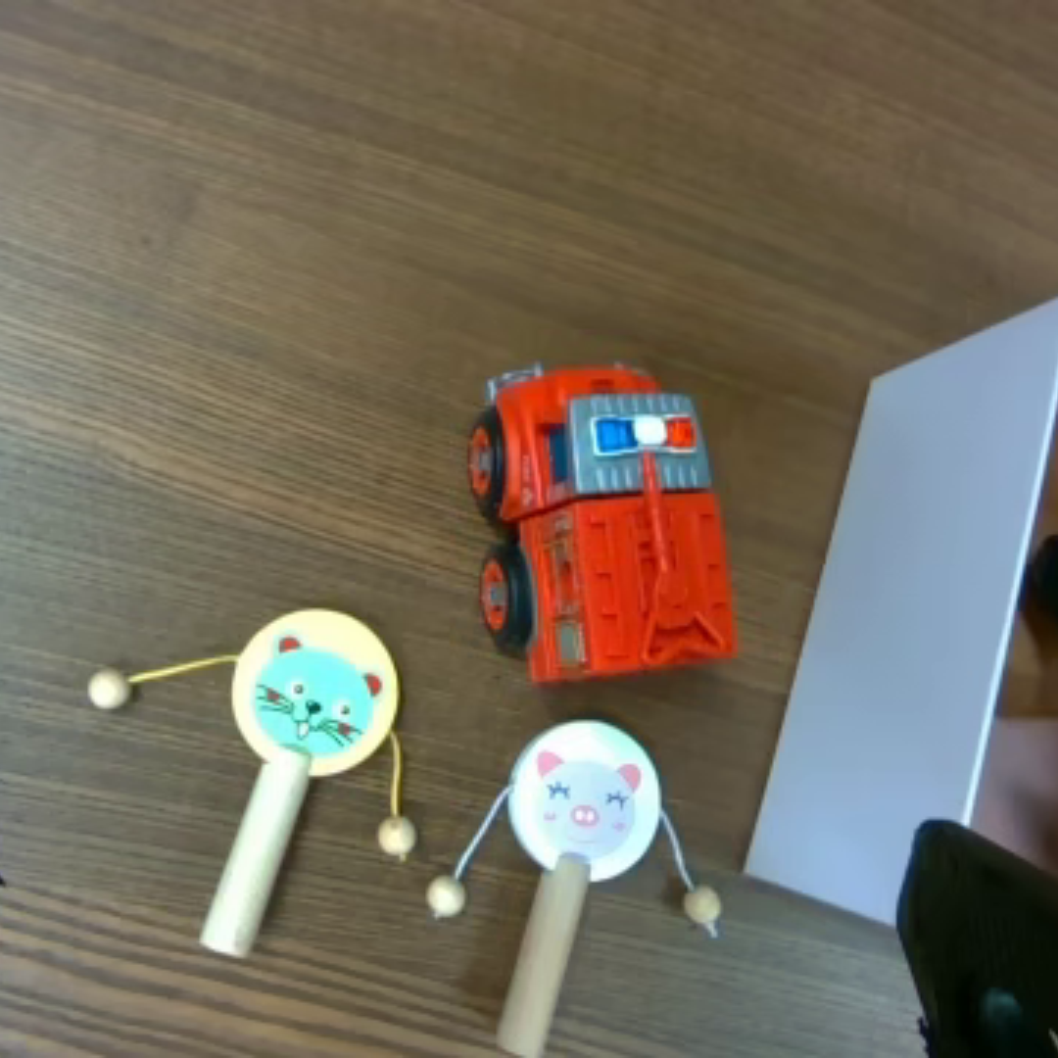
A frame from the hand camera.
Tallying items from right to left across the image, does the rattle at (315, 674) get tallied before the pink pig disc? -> no
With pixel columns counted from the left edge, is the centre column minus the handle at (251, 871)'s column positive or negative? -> positive
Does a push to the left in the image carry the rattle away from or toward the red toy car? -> away from
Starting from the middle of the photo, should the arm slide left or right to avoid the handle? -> right
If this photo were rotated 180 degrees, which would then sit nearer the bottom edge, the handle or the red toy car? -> the red toy car
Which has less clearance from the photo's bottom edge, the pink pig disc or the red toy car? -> the pink pig disc
